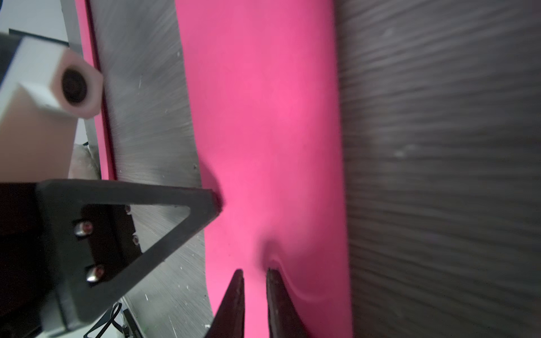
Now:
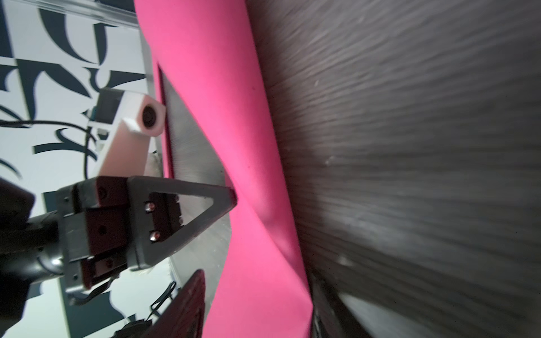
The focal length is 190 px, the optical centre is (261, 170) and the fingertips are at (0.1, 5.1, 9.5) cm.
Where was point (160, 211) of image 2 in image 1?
[102, 233]
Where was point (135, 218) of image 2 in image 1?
[55, 250]
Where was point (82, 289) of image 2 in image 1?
out of view
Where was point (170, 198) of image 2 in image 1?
[118, 212]
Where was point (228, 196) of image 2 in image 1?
[211, 201]
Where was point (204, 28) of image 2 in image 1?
out of view
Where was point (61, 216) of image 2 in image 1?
out of view
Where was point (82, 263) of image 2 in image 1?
out of view
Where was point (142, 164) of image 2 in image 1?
[65, 160]
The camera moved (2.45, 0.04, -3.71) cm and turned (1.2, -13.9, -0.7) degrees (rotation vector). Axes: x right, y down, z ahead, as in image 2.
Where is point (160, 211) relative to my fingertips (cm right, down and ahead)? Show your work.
In image 1: (102, 233)
Lens distortion: small
Corrected for the turn = (102, 233) rotated by (-1.2, 13.9, 0.7) degrees = (167, 226)
Disparity in y = 226 − 211 = 15 px
Pixels from centre = 226 − 170 = 56 px
Depth = (focal length × move down − pixels from centre × move ahead) / disparity = (190 × 0.04 − 56 × (-3.71)) / 15 = (7.6 − (-207.76)) / 15 = 215.36 / 15 = 14.4 cm
Right of the camera ≈ -7.7 cm
Down from the camera ≈ 2.9 cm
From the fingertips = (right, down, depth) − fingertips = (-7.7, 2.9, 14.4) − (0.1, 5.1, 9.5) = (-7.8, -2.2, 4.9) cm
Between the fingers? no
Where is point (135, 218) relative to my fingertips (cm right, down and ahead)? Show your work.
In image 1: (55, 250)
Lens distortion: small
Corrected for the turn = (55, 250) rotated by (-1.2, 13.9, 0.7) degrees = (134, 237)
Disparity in y = 237 − 218 = 19 px
Pixels from centre = 237 − 170 = 67 px
Depth = (focal length × move down − pixels from centre × move ahead) / disparity = (190 × 0.04 − 67 × (-3.71)) / 19 = (7.6 − (-248.57)) / 19 = 256.17 / 19 = 13.5 cm
Right of the camera ≈ -9.0 cm
Down from the camera ≈ 3.2 cm
From the fingertips = (right, down, depth) − fingertips = (-9.0, 3.2, 13.5) − (0.1, 5.1, 9.5) = (-9.1, -1.9, 4.0) cm
Between the fingers? no
